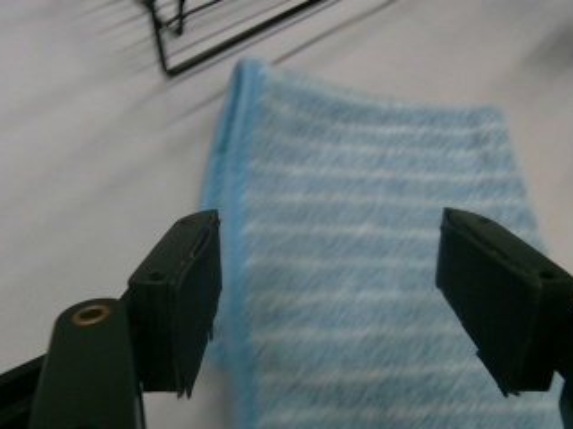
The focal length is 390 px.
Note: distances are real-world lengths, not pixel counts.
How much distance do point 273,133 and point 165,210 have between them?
0.230ft

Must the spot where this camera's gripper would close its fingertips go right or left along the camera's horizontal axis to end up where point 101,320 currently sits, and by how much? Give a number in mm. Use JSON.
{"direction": "left", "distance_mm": 41}

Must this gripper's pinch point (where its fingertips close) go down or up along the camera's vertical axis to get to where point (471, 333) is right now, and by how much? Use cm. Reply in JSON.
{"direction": "down", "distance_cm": 2.0}

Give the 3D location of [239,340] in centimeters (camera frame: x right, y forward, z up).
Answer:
(-1.9, 15.8, -5.1)

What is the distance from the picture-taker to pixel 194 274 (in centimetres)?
7.8

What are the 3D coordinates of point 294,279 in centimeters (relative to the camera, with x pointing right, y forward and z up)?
(0.4, 17.4, -2.9)

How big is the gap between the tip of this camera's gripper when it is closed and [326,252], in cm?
7.0

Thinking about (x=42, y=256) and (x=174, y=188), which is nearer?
(x=42, y=256)

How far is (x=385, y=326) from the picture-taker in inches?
6.68

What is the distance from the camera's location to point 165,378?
0.071 m

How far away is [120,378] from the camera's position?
5.2cm

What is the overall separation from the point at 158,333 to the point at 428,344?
0.445 ft

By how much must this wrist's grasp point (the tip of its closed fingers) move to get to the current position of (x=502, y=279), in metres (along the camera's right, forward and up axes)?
(0.033, -0.037, -0.006)

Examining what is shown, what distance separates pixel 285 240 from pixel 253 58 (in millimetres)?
117

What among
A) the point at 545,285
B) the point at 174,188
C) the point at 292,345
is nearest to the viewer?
the point at 545,285

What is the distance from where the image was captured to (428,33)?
0.878ft

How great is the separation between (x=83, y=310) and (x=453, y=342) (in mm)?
155

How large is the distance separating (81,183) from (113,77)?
6.8 cm

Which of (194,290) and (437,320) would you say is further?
(437,320)

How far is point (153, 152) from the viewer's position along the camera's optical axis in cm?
19.4

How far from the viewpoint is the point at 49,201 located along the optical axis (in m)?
0.175

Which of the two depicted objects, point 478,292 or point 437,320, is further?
point 437,320

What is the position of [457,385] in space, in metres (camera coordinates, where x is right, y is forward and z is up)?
(0.072, 0.162, -0.072)

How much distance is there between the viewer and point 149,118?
0.202 meters

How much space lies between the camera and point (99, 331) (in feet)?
0.202

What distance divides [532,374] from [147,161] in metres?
0.174

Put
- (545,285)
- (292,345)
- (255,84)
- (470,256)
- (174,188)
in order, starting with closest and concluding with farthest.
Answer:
1. (545,285)
2. (470,256)
3. (292,345)
4. (174,188)
5. (255,84)
